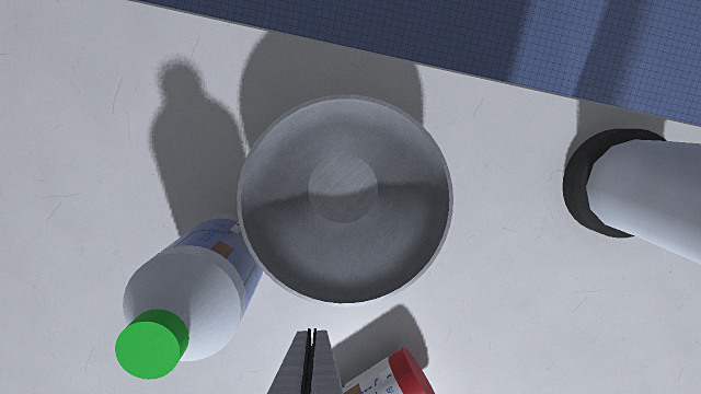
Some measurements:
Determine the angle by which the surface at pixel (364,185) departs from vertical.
~90°
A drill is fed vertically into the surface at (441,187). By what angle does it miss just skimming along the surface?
~5°
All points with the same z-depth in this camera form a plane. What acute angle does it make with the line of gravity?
~80°
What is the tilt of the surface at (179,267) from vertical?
~35°
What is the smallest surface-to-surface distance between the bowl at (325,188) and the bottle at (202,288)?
~8 mm
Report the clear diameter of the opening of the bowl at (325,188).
~135 mm
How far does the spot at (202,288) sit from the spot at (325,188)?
~138 mm
